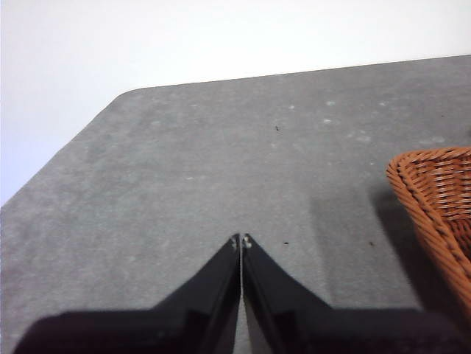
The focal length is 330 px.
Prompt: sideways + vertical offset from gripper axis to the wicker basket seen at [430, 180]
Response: right by 16 centimeters, then down by 3 centimeters

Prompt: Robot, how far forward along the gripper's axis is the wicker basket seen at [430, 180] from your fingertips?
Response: around 16 centimeters

